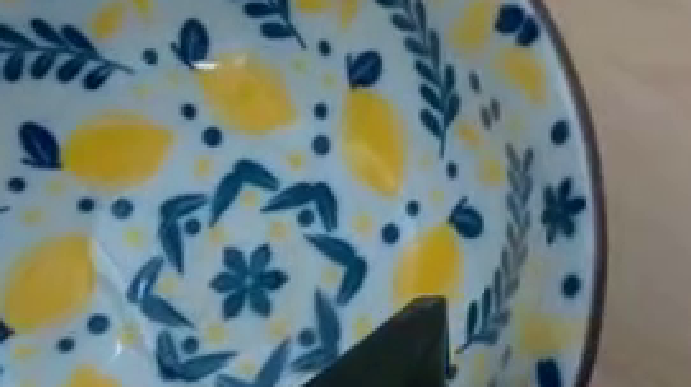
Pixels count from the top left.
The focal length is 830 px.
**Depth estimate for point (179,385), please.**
14.7 centimetres.

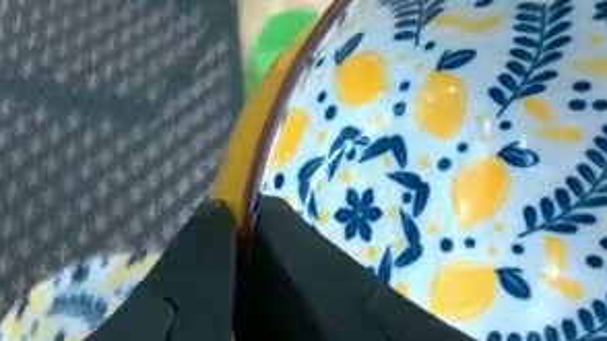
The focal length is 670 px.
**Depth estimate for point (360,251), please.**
15.0 centimetres.

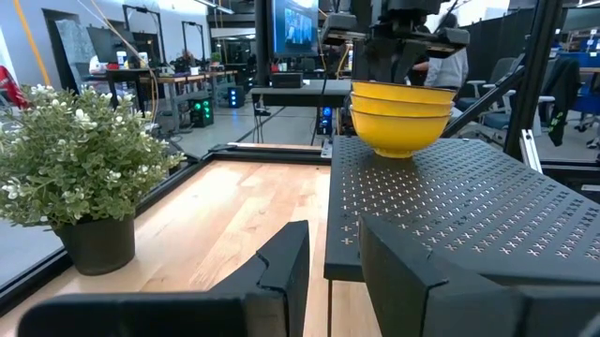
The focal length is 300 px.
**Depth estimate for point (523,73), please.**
64.9 centimetres.

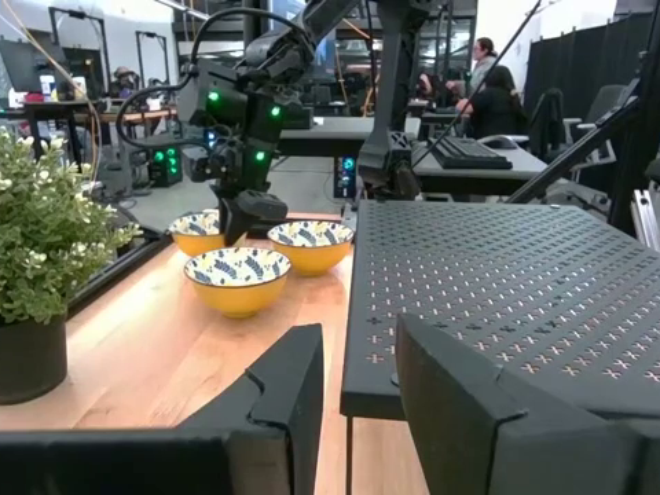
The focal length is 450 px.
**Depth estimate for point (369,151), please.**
71.3 centimetres.

